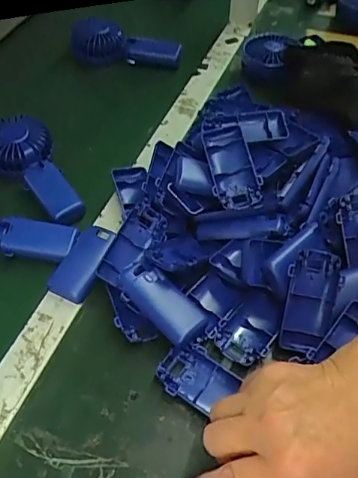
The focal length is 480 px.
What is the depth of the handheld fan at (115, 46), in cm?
72.5
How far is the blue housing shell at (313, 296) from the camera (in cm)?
45.3
